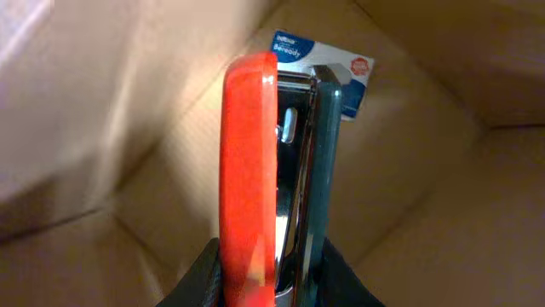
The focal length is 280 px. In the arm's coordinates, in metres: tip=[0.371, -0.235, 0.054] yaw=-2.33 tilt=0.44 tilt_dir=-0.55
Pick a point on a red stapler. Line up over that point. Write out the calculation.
Red stapler: at (251, 178)
Spot straight below the gripper: (270, 252)
Error right in the image: about -0.001 m
Error up in the image: about 0.029 m
Image right, in the arm's axes = (cos(yaw), sin(yaw)) = (cos(-2.33), sin(-2.33)) = (-0.688, -0.725)
Image up, in the arm's axes = (-sin(yaw), cos(yaw)) = (0.725, -0.688)
Move = error right * image right + error up * image up = -0.001 * (-0.688, -0.725) + 0.029 * (0.725, -0.688) = (0.022, -0.019) m
Goal = tip + move = (0.371, -0.235) + (0.022, -0.019) = (0.393, -0.254) m
Length of the move = sqrt(0.022^2 + (-0.019)^2) = 0.029 m
Lined up already (within 0.02 m)? 0.029 >= 0.02, so no
